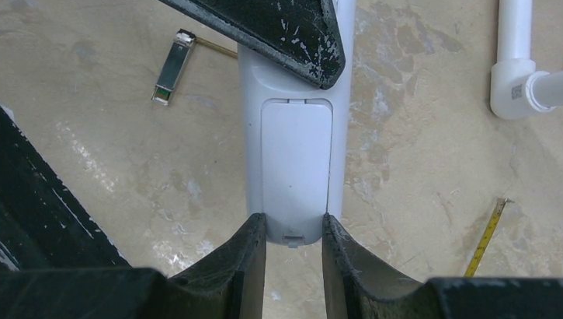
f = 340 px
### How much distance separates the camera from the slim white plastic remote control at (293, 151)?
134 millimetres

